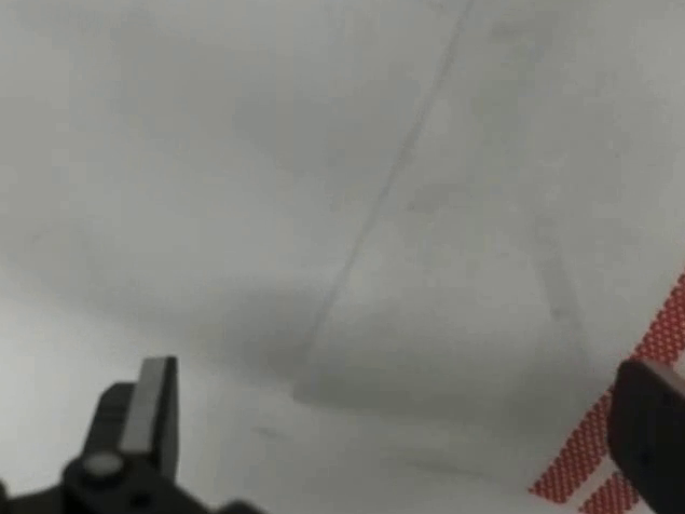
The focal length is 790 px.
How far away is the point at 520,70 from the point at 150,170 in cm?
8.5

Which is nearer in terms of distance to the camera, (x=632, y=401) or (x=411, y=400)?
(x=632, y=401)

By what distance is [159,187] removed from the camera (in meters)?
0.186

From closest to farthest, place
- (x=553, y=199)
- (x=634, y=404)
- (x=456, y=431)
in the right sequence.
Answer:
(x=634, y=404), (x=553, y=199), (x=456, y=431)

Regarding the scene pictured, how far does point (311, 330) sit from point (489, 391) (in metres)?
0.048

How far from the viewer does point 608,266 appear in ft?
0.639

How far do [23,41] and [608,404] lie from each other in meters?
0.166

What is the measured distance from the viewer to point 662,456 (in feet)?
0.499

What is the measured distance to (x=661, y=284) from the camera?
0.197 m

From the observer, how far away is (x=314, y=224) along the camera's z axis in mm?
190

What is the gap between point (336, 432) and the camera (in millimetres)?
209

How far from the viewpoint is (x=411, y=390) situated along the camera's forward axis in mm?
206

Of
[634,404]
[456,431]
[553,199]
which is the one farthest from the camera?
[456,431]

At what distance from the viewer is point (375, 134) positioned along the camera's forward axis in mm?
183

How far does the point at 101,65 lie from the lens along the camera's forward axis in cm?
17.5

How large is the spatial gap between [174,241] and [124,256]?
1.3cm

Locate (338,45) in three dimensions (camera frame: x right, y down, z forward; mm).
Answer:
(-1, -46, 176)

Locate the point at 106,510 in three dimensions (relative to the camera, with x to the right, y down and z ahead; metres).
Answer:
(-0.031, 0.033, 0.100)

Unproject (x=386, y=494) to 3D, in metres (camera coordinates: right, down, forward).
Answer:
(0.012, 0.065, 0.216)

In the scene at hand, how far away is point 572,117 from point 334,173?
53 mm

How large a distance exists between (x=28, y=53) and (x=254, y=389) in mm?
98

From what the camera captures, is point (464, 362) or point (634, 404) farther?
point (464, 362)
